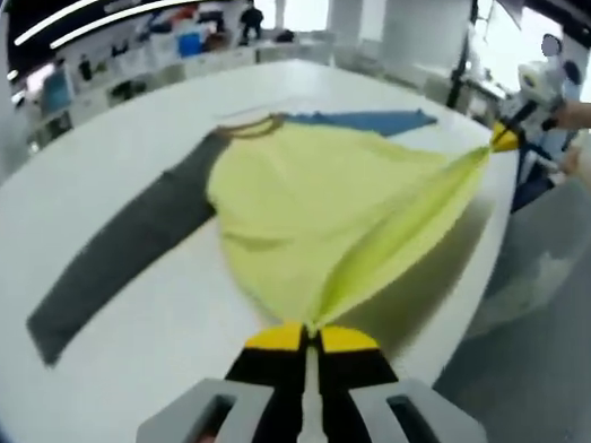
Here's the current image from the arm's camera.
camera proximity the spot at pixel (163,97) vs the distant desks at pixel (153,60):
spot at pixel (163,97)
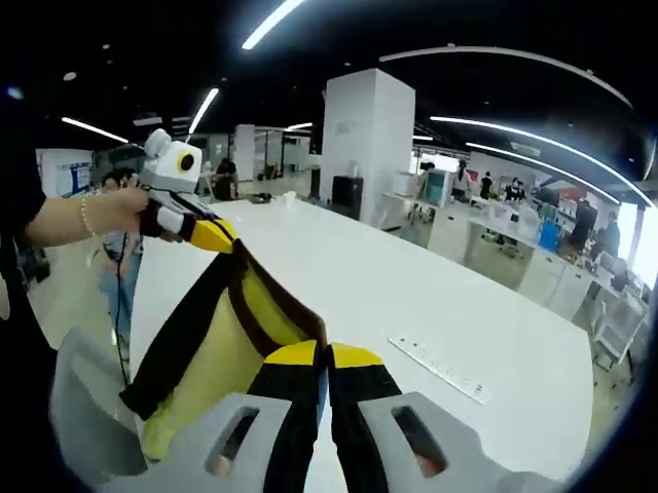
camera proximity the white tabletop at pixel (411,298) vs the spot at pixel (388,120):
white tabletop at pixel (411,298)
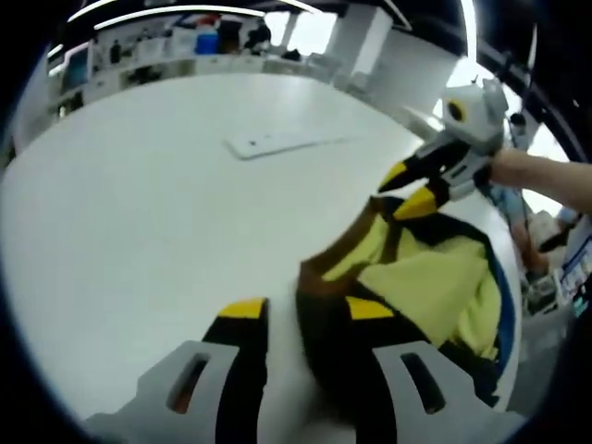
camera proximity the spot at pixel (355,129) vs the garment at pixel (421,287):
garment at pixel (421,287)
